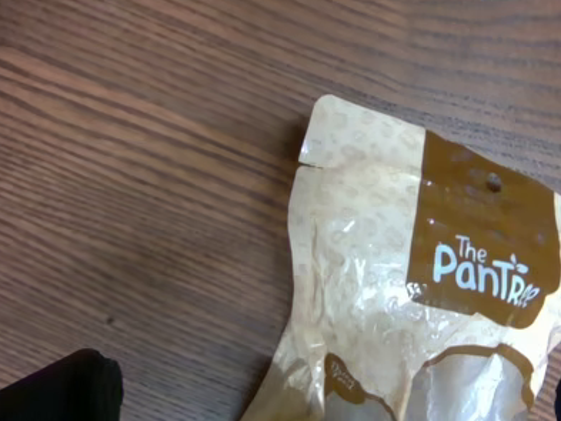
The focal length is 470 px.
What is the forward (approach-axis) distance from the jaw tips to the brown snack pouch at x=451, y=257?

65 mm

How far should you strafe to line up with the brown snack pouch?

right: 41 mm

